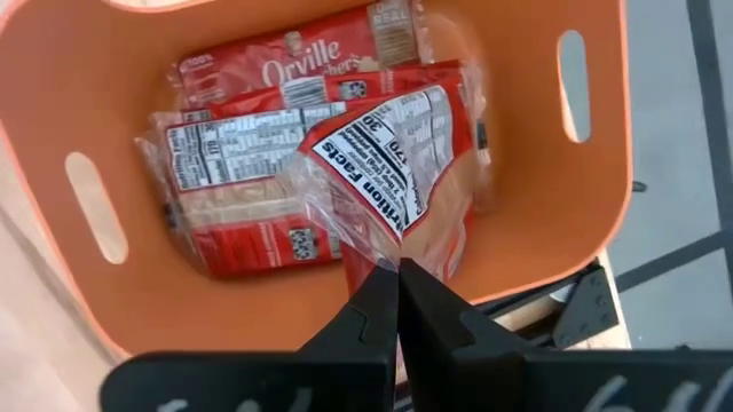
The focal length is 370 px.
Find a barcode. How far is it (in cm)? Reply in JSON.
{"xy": [304, 90], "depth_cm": 23.7}
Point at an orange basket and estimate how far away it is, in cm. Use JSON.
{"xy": [89, 50], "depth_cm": 18.1}
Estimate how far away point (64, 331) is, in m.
0.299
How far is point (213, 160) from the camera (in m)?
0.237
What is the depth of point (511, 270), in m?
0.220
